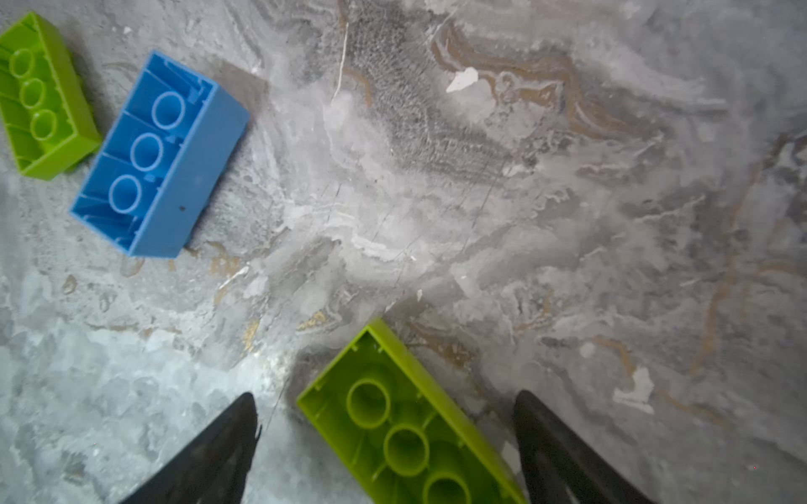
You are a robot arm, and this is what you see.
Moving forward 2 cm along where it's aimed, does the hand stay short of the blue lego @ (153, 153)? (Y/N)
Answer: Y
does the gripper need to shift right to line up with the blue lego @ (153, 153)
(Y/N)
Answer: N
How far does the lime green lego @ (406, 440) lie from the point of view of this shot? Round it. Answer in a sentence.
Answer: Its depth is about 9 cm.
